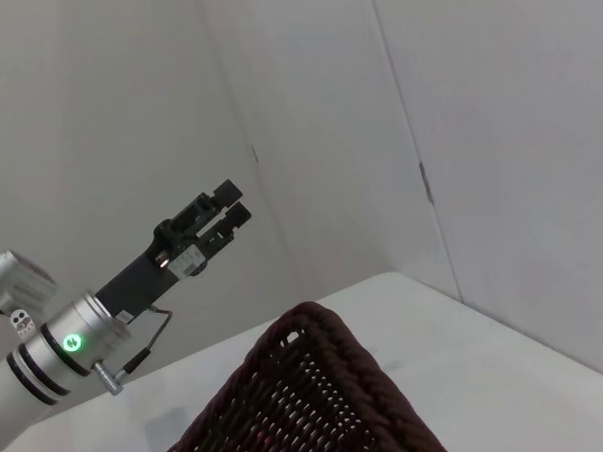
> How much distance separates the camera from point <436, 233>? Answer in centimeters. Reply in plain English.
Along the camera's viewing axis, point <436, 233> is 73.7 cm out.
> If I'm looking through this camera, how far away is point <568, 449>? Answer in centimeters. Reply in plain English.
Measured from the camera, point <568, 449> is 47.4 cm away.
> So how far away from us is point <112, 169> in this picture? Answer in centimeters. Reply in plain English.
Along the camera's viewing axis, point <112, 169> is 126.2 cm out.
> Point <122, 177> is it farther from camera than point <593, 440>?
yep
